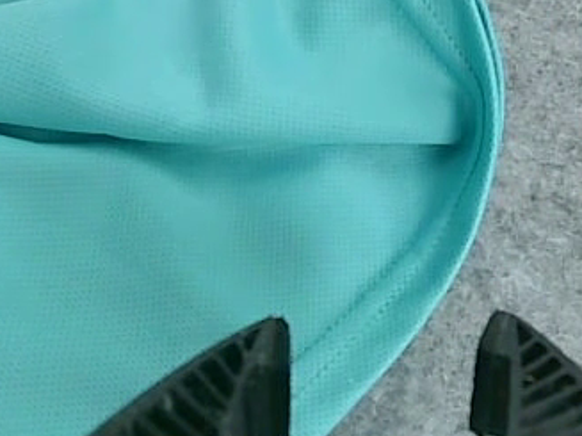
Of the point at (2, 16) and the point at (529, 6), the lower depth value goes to the point at (2, 16).
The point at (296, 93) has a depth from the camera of 21 centimeters.
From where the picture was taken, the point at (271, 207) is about 21 centimeters away.
